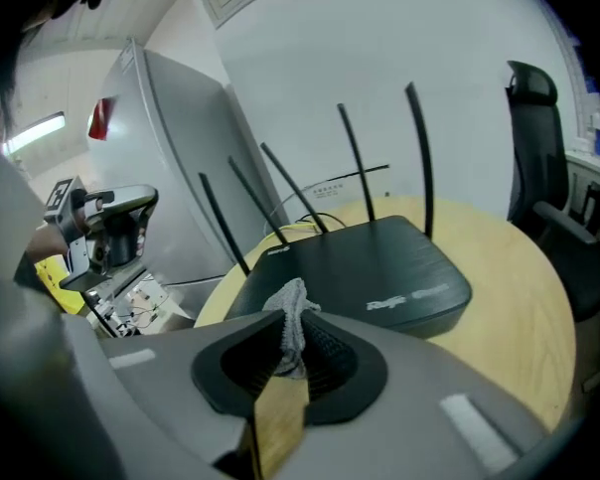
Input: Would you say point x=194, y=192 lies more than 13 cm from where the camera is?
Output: Yes
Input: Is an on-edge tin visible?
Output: No
